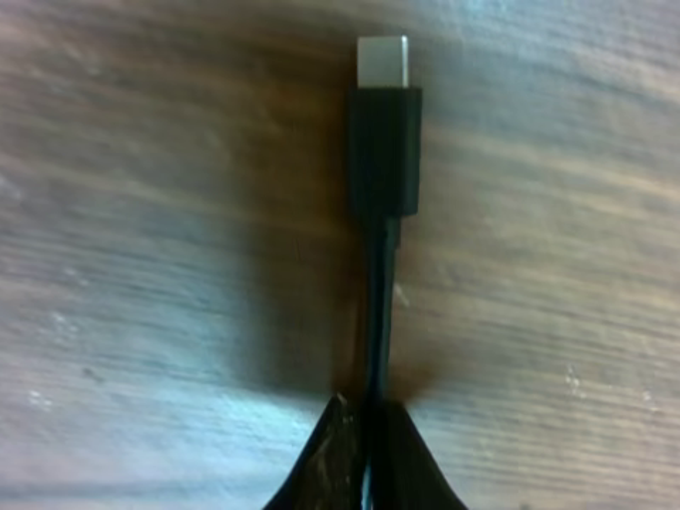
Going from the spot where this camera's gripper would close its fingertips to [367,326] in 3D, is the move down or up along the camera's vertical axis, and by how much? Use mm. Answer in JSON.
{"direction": "up", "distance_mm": 20}

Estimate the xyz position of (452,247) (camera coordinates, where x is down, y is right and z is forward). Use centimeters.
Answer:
(-0.1, 2.2, 8.6)

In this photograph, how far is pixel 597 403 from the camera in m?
0.10

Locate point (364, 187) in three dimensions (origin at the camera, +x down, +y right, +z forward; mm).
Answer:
(-11, 4, 78)

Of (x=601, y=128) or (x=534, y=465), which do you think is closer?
(x=601, y=128)

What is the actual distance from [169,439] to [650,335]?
105 mm

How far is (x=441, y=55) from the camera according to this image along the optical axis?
0.07m

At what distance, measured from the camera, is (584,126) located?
0.08 metres

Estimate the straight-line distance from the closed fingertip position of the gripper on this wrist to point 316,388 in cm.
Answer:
1.4

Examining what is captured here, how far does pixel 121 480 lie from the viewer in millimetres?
105

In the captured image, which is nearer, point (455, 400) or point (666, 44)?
point (666, 44)

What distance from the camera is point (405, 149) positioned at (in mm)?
75

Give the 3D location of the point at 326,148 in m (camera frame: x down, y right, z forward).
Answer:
(-0.019, -0.002, 0.080)

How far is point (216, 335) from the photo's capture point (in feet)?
0.30

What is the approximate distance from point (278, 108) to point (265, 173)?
0.45 inches

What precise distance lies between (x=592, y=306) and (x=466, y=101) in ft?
0.16

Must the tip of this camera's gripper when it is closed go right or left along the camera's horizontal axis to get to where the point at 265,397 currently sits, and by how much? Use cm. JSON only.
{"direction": "left", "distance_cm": 2.3}

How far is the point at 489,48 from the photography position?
75mm

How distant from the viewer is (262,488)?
10.6 cm

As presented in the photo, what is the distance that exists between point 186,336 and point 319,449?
0.04 metres

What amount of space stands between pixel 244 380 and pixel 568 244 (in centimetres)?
7.0

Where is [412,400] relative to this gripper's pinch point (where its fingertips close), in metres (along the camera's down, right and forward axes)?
(-0.003, 0.008, 0.003)

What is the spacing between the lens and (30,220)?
0.09 m
